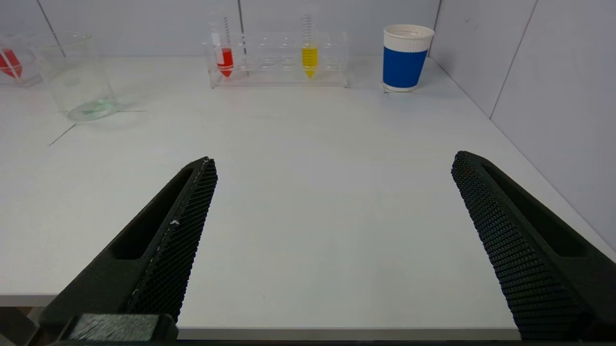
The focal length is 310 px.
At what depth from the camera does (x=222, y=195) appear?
320 mm

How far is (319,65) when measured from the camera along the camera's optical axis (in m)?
0.549

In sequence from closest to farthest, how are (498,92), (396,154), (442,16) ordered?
(396,154) < (498,92) < (442,16)

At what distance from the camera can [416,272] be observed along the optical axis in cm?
24.6

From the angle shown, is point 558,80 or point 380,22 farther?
point 380,22

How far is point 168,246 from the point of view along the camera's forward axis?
0.082m

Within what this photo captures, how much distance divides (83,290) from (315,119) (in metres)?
0.398

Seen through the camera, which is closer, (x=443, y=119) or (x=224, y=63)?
(x=443, y=119)

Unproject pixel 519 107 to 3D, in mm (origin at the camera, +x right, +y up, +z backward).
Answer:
(257, 86, -381)

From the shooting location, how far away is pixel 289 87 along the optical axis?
1.762ft

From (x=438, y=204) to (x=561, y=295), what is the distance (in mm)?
250

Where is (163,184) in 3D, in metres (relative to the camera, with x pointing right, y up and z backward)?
(-0.155, -0.008, -0.332)

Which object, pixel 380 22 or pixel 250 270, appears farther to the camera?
pixel 380 22

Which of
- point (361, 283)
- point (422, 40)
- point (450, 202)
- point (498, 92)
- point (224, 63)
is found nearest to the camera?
point (361, 283)

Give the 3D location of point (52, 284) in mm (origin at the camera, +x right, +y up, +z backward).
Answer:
(-197, -82, -238)

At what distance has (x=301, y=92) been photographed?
0.519 metres

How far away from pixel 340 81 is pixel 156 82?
328mm

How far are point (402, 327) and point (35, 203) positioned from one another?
359mm

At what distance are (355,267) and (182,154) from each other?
0.252 m

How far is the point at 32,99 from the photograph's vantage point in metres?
0.507

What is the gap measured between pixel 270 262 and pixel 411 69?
0.388 metres

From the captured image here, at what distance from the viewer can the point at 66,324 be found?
0.197 ft

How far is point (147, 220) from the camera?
0.290 ft
